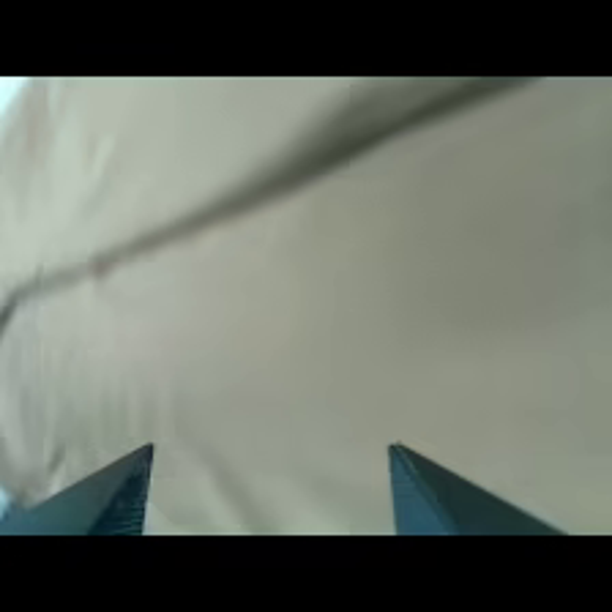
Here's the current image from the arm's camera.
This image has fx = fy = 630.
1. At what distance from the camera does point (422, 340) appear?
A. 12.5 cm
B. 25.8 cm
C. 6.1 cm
B
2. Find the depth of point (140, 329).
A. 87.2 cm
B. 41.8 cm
B
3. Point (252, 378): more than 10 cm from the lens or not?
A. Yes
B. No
A
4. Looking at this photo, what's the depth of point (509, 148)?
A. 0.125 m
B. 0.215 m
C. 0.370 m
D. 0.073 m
B
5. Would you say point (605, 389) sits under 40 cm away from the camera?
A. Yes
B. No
A
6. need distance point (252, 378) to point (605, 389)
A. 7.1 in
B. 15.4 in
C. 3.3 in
A
